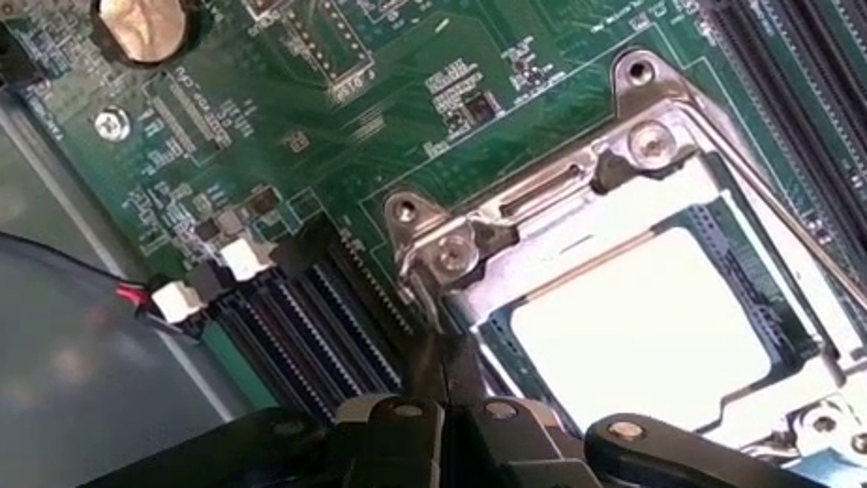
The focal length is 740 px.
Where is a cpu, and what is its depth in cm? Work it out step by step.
Position in the image: (648, 323)
Edges: (556, 397), (734, 295)
Apparent span = sqrt((734 - 556)**2 + (397 - 295)**2) = 205 px
True span ~ 4.3 cm
Distance = focal length * true span / apparent span = 740 * 4.3 / 205 = 15.5 cm
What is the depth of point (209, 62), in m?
0.16
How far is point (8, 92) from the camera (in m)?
0.17
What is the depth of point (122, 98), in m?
0.17
